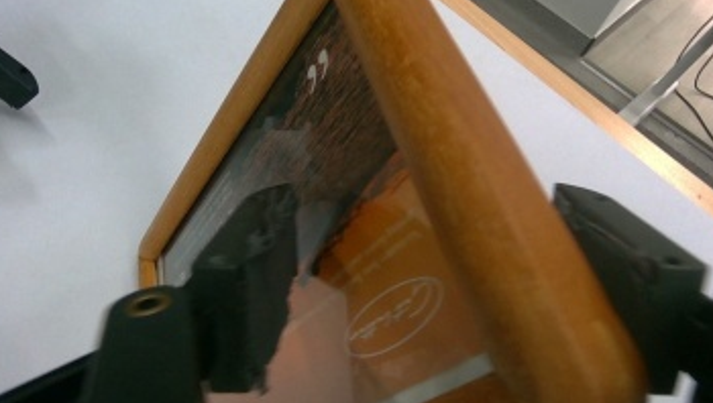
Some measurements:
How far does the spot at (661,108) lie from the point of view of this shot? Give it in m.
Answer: approximately 1.51 meters
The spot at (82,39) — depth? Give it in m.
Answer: approximately 0.28 meters
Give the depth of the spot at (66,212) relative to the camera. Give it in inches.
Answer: approximately 9 inches
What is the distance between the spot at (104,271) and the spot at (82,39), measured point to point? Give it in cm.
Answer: approximately 16 centimeters
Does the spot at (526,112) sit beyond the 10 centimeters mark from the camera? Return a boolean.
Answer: true
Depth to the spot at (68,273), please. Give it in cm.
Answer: approximately 21 centimeters
